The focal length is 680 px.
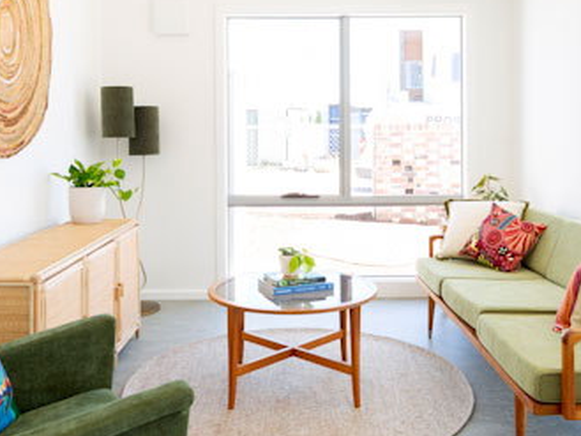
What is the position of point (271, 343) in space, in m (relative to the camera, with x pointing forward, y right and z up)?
(3.21, -0.10, -0.59)

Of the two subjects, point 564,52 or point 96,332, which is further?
point 564,52

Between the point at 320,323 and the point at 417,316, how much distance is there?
28.0 inches

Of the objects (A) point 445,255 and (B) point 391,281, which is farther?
(B) point 391,281

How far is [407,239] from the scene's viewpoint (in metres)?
5.38

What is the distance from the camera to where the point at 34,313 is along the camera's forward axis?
2481mm

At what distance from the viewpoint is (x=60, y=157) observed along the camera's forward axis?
162 inches

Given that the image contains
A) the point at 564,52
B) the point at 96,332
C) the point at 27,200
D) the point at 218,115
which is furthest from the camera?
the point at 218,115

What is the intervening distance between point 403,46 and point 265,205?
1634mm

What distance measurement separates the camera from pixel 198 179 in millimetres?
5076

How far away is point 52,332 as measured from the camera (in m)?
2.12

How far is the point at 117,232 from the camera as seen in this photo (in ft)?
12.2

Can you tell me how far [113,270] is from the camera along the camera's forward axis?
3561 millimetres

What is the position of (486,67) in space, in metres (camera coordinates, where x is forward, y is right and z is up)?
(5.18, 1.47, 1.14)

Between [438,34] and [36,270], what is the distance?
12.5ft

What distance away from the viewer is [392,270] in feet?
17.7

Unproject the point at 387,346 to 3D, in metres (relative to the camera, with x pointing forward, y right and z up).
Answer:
(3.95, 0.54, -0.73)

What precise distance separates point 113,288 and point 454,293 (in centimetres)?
177

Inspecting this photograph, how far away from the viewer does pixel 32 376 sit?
2.06 metres

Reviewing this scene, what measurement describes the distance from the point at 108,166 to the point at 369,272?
2.17 meters

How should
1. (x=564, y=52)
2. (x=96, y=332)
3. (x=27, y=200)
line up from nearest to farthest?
(x=96, y=332) → (x=27, y=200) → (x=564, y=52)

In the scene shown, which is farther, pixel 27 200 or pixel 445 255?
pixel 445 255

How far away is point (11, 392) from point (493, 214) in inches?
126
